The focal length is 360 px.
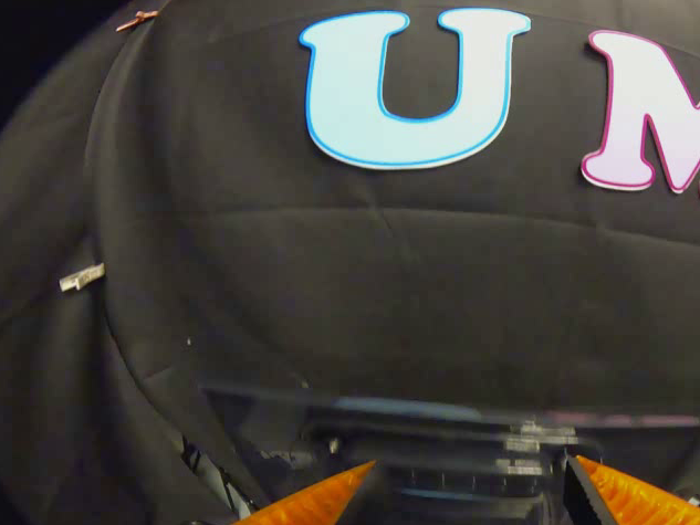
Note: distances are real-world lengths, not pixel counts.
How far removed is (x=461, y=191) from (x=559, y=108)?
0.650 ft

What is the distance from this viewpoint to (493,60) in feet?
1.323

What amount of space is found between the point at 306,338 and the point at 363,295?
14.4 cm

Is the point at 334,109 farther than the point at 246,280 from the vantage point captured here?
No

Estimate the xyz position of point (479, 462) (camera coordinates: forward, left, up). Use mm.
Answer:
(173, -69, -136)

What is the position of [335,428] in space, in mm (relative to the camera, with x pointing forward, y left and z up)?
(208, 16, -116)

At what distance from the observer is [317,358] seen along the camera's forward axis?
2.068ft

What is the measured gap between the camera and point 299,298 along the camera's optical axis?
0.598 metres

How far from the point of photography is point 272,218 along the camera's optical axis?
1.853 feet

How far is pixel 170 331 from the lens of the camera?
73.0 cm

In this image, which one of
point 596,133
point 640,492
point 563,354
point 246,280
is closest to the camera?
point 640,492

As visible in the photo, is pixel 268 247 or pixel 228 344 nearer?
pixel 268 247

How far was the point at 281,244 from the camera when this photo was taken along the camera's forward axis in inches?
22.64

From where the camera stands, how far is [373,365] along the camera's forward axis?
0.603m

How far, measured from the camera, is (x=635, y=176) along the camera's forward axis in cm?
39.3

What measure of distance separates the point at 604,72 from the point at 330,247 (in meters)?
0.506

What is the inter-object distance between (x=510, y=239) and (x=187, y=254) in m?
0.561
